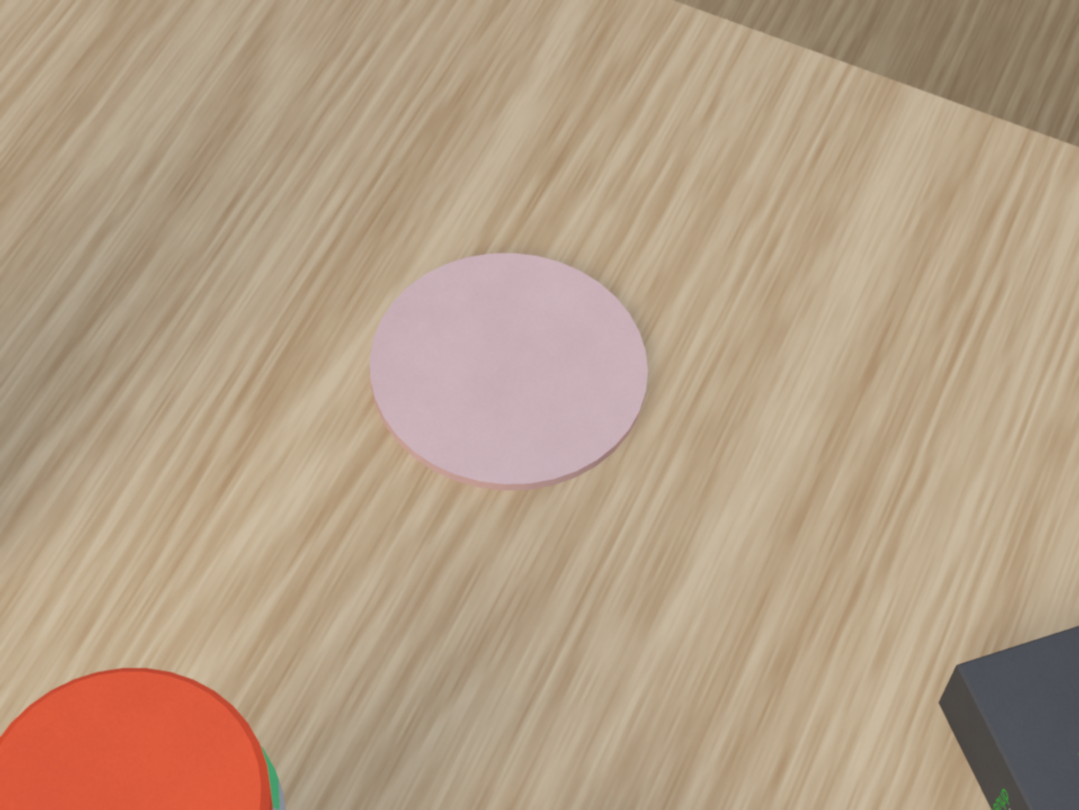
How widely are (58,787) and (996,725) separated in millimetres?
271

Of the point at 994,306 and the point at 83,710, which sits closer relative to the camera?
the point at 83,710

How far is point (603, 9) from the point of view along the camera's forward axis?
0.796m

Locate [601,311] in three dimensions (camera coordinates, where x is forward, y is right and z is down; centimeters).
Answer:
(71.6, 2.0, -3.1)

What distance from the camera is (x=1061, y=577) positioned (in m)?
0.675

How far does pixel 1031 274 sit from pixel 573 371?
165mm

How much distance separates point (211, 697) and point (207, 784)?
2.2 cm

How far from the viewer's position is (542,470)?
26.85 inches

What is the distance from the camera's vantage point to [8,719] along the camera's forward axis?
0.632m

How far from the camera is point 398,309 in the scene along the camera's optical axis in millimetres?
713

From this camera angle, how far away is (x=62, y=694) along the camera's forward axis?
19.67 inches

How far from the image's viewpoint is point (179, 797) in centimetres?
48.7

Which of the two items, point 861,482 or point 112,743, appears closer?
point 112,743

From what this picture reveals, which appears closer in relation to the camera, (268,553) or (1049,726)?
(1049,726)

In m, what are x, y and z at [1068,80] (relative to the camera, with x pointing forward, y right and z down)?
(1.671, 0.409, -0.251)

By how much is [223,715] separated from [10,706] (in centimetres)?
15.9

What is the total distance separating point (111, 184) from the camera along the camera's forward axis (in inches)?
29.15
